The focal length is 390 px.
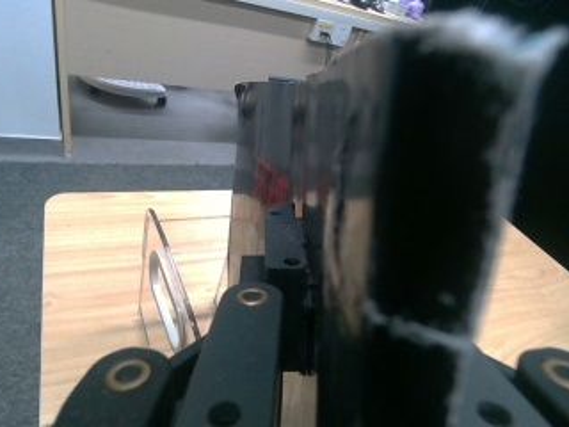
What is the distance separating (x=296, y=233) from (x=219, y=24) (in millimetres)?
1519

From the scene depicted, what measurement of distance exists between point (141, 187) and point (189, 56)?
1.762 feet

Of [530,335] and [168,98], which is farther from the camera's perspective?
[168,98]

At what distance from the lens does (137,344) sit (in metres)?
0.35

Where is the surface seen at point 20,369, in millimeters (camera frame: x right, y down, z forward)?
(-611, 360, 855)

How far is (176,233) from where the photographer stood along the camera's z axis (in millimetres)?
325

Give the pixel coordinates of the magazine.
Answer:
[386, 194]

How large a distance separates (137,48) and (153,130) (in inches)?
19.01

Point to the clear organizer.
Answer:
(164, 285)

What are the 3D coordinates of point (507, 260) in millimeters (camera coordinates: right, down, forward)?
(374, 79, 664)

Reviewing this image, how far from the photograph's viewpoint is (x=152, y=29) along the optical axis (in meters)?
1.34

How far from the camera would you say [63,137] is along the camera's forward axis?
1438 mm

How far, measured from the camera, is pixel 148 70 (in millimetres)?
1432

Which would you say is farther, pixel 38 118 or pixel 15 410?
pixel 38 118

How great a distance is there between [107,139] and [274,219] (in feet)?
5.67

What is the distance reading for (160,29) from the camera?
1355 mm

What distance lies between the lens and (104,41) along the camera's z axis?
4.298 feet

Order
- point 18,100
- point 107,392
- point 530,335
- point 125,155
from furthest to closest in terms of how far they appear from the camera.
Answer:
point 125,155, point 18,100, point 530,335, point 107,392

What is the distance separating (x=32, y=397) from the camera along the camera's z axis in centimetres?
82.2
